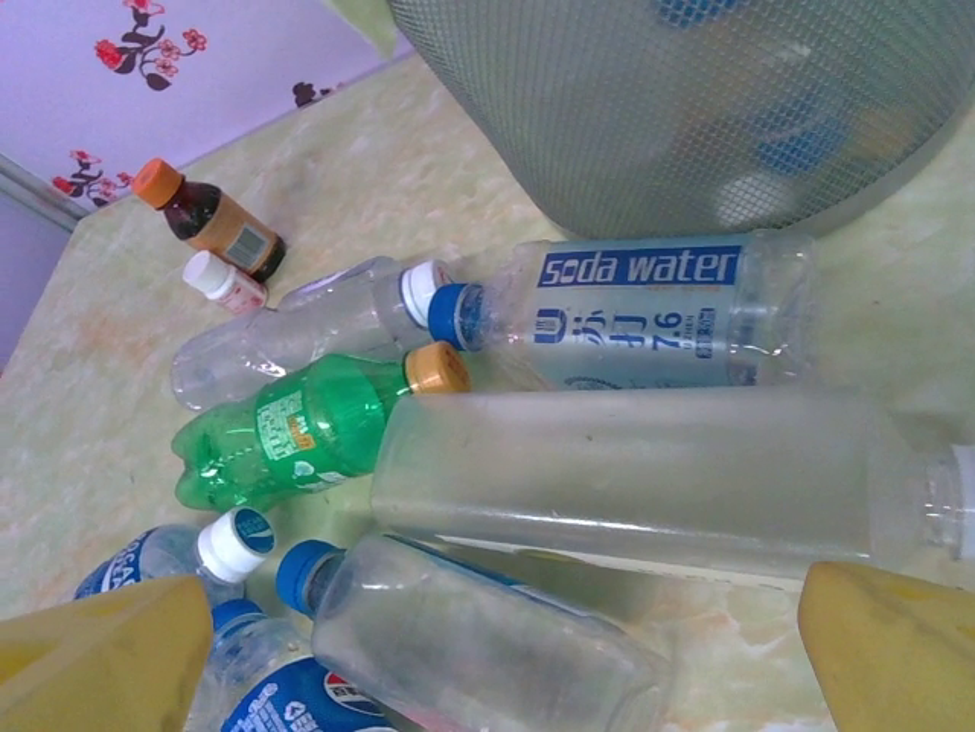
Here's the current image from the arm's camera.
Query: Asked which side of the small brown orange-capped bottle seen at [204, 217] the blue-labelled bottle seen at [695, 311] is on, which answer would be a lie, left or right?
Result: left
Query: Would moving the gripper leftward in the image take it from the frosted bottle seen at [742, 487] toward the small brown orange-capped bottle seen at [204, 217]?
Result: yes
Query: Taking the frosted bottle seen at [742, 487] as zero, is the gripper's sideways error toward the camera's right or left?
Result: left
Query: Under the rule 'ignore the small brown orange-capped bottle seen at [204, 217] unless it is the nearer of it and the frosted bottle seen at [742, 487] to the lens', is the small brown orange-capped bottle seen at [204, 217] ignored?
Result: yes
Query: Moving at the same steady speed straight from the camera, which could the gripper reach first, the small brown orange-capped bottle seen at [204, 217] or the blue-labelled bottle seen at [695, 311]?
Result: the blue-labelled bottle
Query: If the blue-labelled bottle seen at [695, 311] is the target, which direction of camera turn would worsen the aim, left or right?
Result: left
